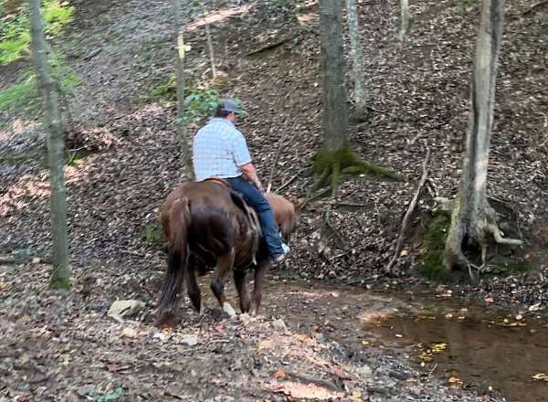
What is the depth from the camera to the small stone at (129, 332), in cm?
656.6
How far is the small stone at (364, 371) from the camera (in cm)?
690.6
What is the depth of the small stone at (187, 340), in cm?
645.5
